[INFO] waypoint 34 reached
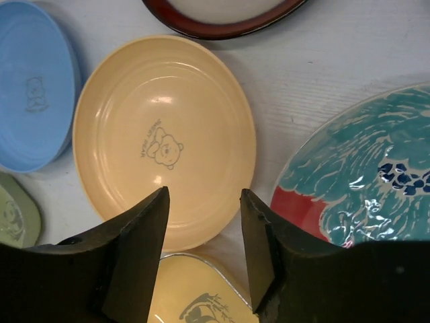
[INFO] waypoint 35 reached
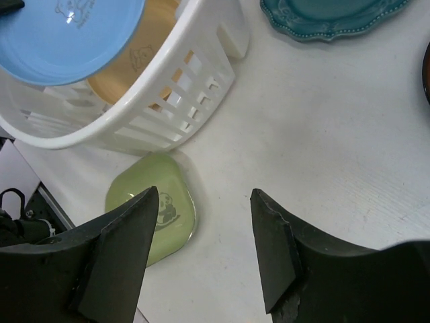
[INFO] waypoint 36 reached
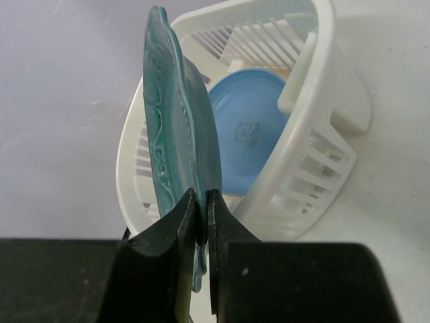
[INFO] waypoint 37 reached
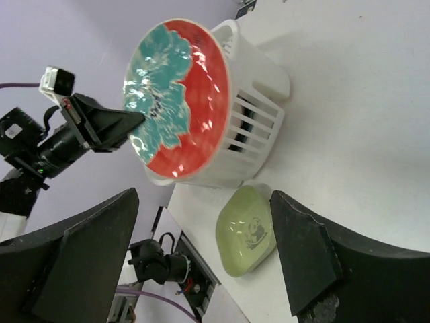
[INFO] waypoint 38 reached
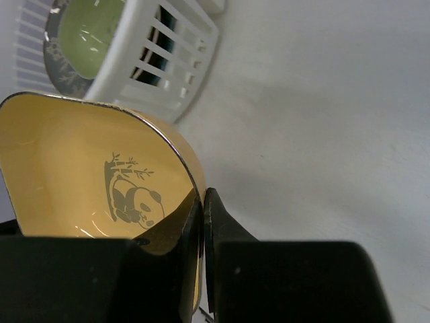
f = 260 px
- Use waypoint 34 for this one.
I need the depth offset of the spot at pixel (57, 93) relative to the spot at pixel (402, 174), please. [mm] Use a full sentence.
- The extra depth of the spot at pixel (57, 93) over the spot at pixel (402, 174) is 137 mm.
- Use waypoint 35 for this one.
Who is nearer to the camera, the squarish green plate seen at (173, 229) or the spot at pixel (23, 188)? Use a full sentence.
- Of the squarish green plate seen at (173, 229) and the spot at pixel (23, 188), nearest the camera position is the squarish green plate seen at (173, 229).
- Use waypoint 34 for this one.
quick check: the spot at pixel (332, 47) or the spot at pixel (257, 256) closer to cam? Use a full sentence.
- Comparing how far the spot at pixel (332, 47) and the spot at pixel (257, 256) are from the camera, the nearer is the spot at pixel (257, 256).
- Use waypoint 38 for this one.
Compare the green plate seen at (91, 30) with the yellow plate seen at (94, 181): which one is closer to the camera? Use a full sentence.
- Between the green plate seen at (91, 30) and the yellow plate seen at (94, 181), the one more in the foreground is the yellow plate.
